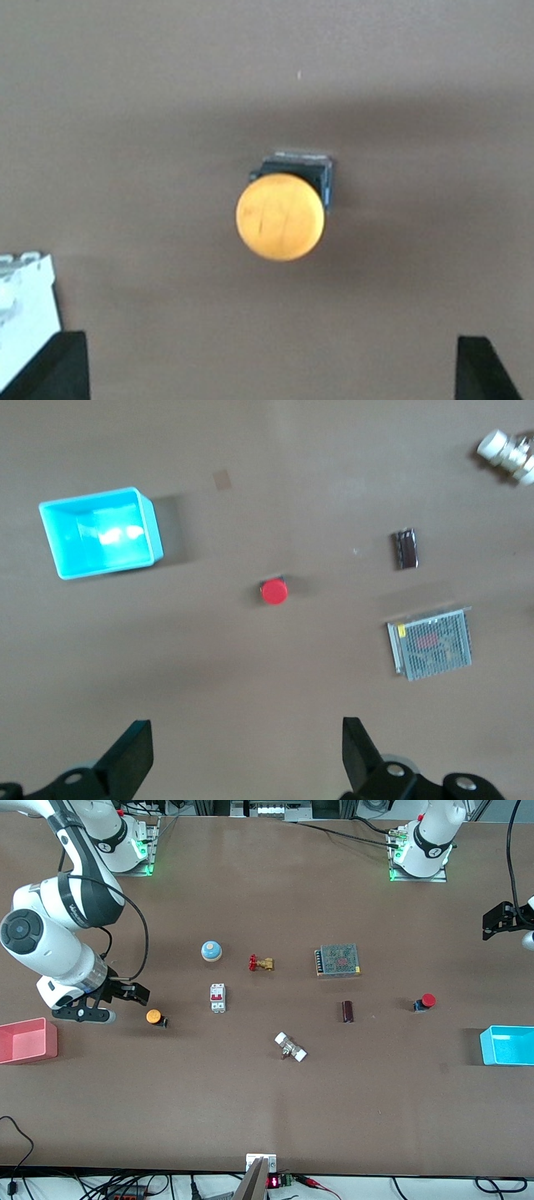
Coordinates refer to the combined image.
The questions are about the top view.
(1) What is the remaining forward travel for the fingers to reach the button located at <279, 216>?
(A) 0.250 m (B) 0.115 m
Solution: B
